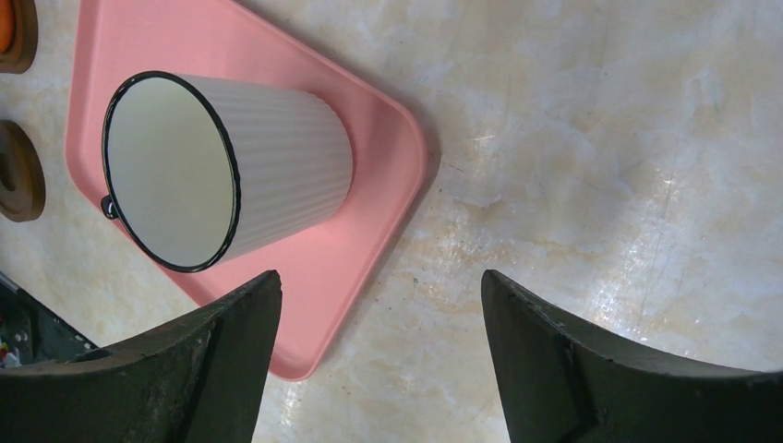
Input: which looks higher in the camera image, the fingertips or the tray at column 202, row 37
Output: the tray at column 202, row 37
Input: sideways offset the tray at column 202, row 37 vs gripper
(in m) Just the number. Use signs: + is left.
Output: 0.127
